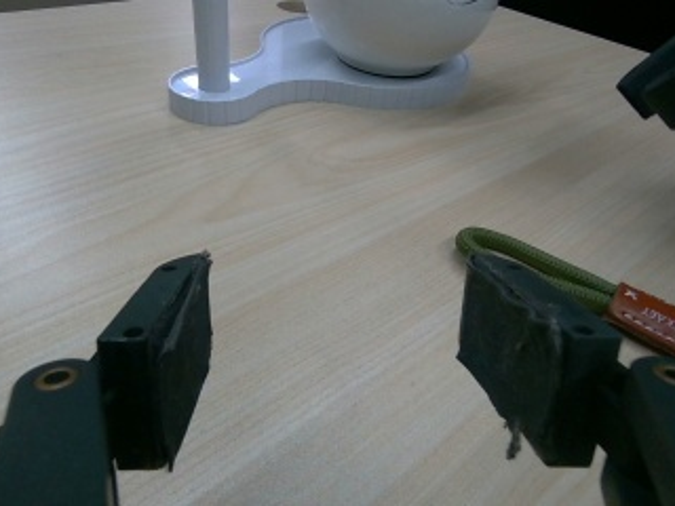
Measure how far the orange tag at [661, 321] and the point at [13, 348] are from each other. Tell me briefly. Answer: 23.6 cm
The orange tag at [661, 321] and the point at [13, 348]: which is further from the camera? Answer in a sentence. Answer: The orange tag at [661, 321] sits farther back.
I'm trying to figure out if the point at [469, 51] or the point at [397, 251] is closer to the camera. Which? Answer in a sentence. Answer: The point at [397, 251] is in front.
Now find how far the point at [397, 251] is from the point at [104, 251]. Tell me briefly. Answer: Around 12.5 cm, point to point.
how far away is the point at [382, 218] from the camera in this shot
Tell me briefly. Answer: About 22.4 cm.
